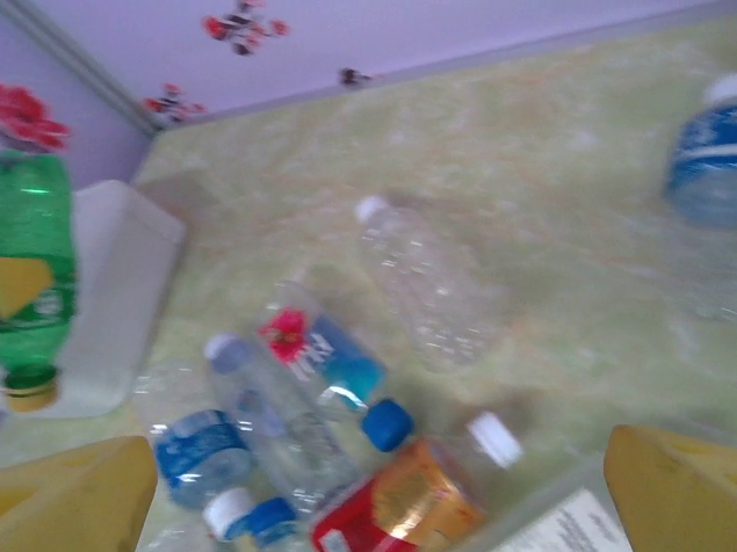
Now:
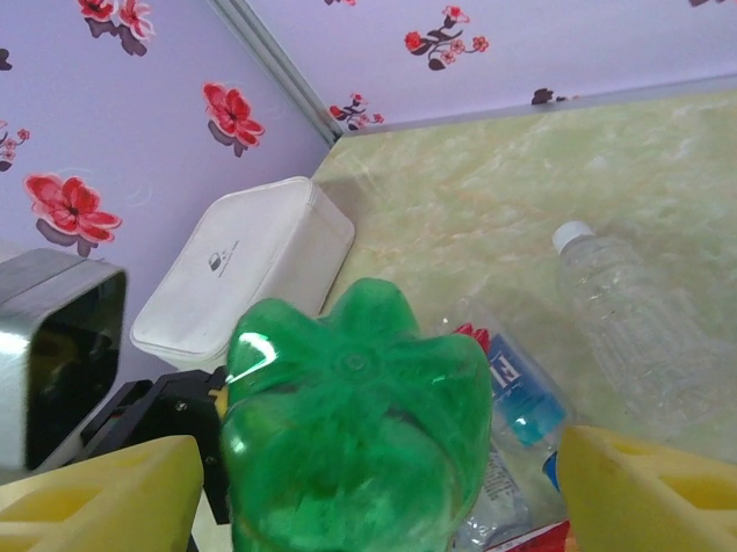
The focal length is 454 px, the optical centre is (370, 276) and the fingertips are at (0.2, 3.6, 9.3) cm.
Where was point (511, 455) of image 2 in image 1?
[336, 421]
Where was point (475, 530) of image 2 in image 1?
[302, 501]
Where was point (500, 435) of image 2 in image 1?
[323, 407]
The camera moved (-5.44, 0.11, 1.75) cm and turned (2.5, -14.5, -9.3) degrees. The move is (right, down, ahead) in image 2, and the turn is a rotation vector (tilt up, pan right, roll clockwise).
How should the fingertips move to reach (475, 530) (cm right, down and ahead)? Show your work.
Match in image 1: (302, 501)
Lens distortion: small
With the camera's turn undone = (302, 501) rotated by (-2.5, 14.5, 9.3) degrees = (379, 518)
Parallax in x = 379 − 475 = -96 px
Pixels from centre = 379 − 370 = 9 px
Depth = (focal length × move right − pixels from centre × move ahead) / parallax = (454 × (-5.44) − 9 × 1.75) / (-96) = (-2469.76 − 15.75) / (-96) = -2485.51 / (-96) = 25.9 cm
Right of the camera ≈ 6.1 cm
Down from the camera ≈ 14.7 cm
From the fingertips = (right, down, depth) − fingertips = (6.1, 14.7, 25.9) − (0.2, 3.6, 9.3) = (5.9, 11.1, 16.6) cm
Between the fingers? no
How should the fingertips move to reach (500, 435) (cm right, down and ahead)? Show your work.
Match in image 1: (323, 407)
Lens distortion: small
With the camera's turn undone = (323, 407) rotated by (-2.5, 14.5, 9.3) degrees = (416, 429)
Parallax in x = 416 − 500 = -84 px
Pixels from centre = 416 − 370 = 46 px
Depth = (focal length × move right − pixels from centre × move ahead) / parallax = (454 × (-5.44) − 46 × 1.75) / (-84) = (-2469.76 − 80.5) / (-84) = -2550.26 / (-84) = 30.4 cm
Right of the camera = (x − centre x) × depth / focal length = (500 − 370) × 30.4 / 454 = 8.7 cm
Down from the camera = (y − centre y) × depth / focal length = (435 − 276) × 30.4 / 454 = 10.6 cm
From the fingertips = (right, down, depth) − fingertips = (8.7, 10.6, 30.4) − (0.2, 3.6, 9.3) = (8.5, 7.0, 21.1) cm
Between the fingers? no
